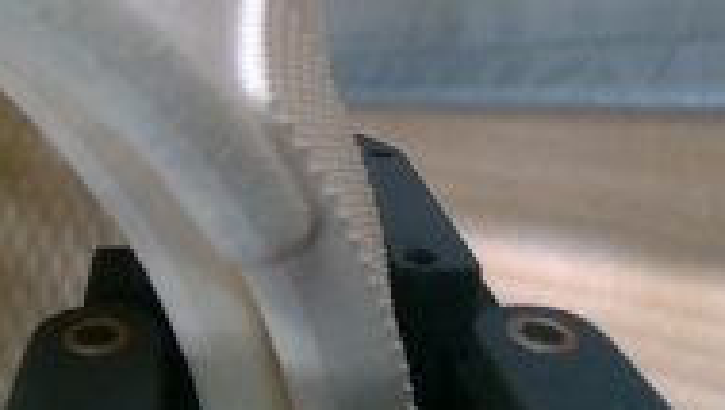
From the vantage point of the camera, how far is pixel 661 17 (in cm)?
33.5

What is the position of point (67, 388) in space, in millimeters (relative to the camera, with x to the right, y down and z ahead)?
(-24, 15, 65)

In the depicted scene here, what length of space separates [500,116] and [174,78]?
0.33 meters

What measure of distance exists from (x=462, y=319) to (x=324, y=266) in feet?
0.08

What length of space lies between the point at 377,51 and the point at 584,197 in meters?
0.15

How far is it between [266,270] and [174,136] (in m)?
0.01

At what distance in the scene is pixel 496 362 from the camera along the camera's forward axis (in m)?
0.07

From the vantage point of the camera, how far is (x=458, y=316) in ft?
0.28

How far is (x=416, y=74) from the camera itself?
41.3 centimetres

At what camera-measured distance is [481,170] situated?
372mm

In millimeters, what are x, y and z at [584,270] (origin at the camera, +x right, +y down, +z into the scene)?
(78, 23, 328)

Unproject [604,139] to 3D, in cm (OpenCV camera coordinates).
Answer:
(8.9, -2.5, 33.8)

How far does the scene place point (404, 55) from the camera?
0.42 metres

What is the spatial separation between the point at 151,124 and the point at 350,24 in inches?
16.19

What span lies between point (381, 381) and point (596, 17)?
310 mm

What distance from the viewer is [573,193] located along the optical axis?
0.34 m

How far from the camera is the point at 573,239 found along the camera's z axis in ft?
1.10

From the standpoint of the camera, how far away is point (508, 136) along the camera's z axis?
368mm
